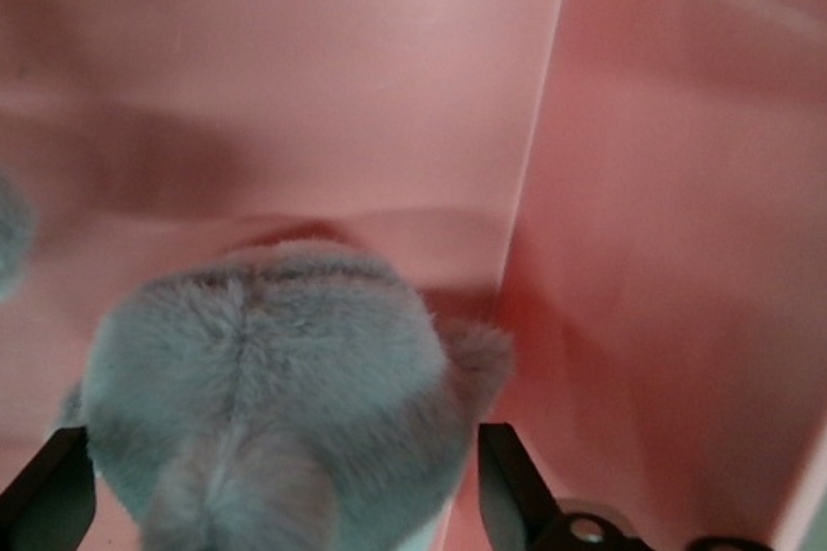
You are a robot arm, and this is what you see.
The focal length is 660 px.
(1) Tell me whether the grey plush toy at column 274, row 400 is above or below the gripper axis in the wrist view, and how far. Use a full sentence.
Solution: The up/down move of the end effector in its own frame that lines it up with the grey plush toy at column 274, row 400 is 1.0 in up.
(2) Is the pink bin at column 531, row 41 less than 9.1 in from the gripper's fingertips? (Y/N)
Solution: Y.
